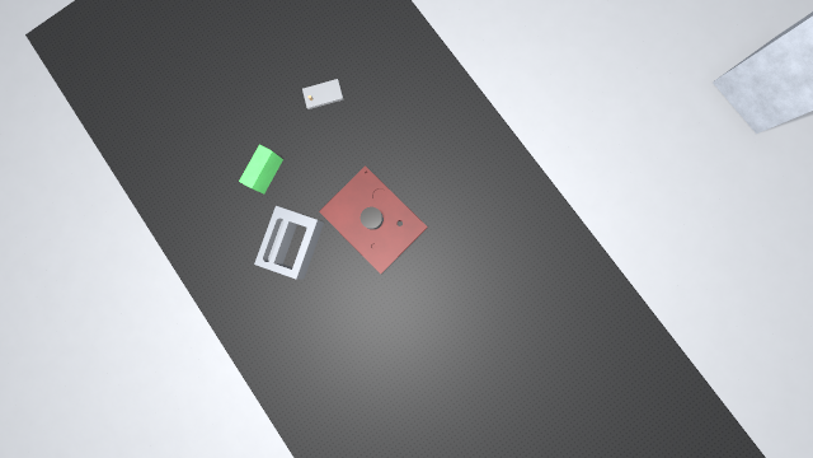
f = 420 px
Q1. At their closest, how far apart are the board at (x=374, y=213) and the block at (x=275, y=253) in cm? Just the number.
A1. 1

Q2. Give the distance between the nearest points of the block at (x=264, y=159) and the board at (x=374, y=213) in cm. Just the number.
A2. 13

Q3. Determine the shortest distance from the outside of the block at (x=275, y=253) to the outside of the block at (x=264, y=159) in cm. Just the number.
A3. 6

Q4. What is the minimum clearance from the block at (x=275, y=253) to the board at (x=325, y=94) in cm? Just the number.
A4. 23

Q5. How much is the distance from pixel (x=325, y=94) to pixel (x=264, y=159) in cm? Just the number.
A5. 20

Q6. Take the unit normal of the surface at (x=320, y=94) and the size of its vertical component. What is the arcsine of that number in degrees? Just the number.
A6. 90

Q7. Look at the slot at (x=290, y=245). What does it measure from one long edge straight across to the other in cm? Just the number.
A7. 4

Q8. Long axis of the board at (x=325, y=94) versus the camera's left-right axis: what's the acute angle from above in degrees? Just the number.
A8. 15

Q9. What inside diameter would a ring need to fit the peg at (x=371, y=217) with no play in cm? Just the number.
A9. 4

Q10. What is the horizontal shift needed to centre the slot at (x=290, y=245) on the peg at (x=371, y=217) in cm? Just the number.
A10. 17

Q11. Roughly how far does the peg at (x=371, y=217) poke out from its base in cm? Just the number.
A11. 3

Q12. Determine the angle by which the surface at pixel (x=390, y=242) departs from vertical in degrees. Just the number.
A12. 90

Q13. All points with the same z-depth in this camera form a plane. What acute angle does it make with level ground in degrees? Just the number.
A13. 6

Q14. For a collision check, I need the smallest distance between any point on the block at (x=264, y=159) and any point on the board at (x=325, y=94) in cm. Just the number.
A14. 12

